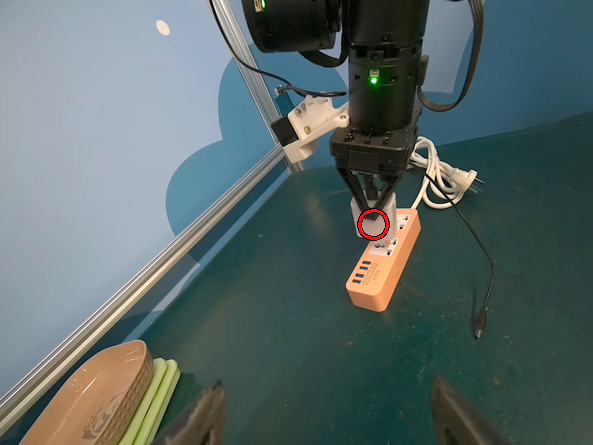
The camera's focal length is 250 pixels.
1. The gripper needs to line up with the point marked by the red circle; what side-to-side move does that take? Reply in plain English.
It comes to 58 millimetres right.
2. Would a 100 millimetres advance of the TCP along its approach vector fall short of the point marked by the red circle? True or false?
true
